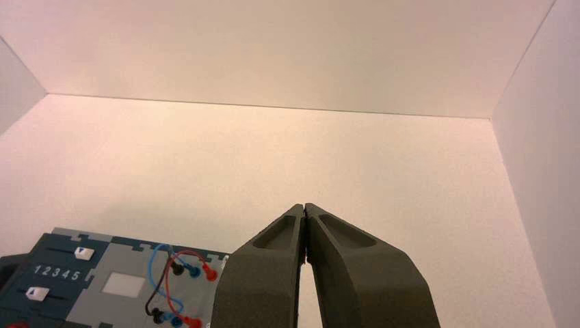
dist the sliders near (84,253) to point (495,89)? (in m) A rough figure will do. Leave out the unit.
Answer:
0.71
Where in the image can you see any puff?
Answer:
no puff visible
What is the range offset of point (17,139) behind point (466,262)? (in m) A rough figure will do. Leave out the unit.
Answer:
0.26
What depth would a depth sensor at the camera report for point (537,54)? (in m) A rough figure will do. Leave out the unit.
Answer:
0.45
